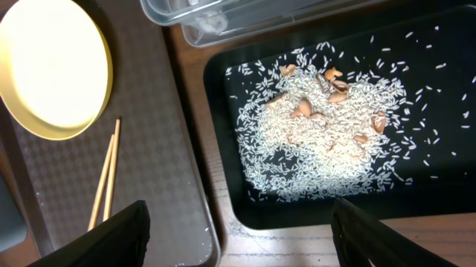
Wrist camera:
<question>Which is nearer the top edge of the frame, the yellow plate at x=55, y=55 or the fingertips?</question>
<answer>the yellow plate at x=55, y=55</answer>
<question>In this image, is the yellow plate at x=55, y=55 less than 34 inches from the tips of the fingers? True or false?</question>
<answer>true</answer>
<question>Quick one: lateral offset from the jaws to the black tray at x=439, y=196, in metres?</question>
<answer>right by 0.198 metres</answer>
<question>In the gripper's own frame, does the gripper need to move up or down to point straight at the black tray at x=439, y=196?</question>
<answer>down</answer>
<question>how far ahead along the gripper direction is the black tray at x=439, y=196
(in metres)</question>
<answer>~0.116 metres</answer>
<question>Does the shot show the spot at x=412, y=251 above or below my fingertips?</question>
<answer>below</answer>
